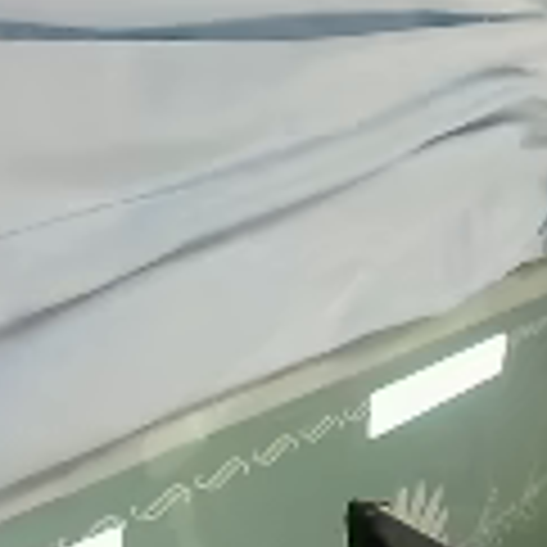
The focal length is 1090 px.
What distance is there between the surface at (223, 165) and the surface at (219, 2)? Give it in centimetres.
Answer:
Just about 5.2 centimetres.
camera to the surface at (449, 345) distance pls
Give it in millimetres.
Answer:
Its depth is about 550 millimetres.
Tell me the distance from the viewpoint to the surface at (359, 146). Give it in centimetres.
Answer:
44.4 centimetres, roughly.
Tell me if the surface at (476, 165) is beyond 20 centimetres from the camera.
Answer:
Yes
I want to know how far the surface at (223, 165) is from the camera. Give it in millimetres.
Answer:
Its depth is about 371 millimetres.
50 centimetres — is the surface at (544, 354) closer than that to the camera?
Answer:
No
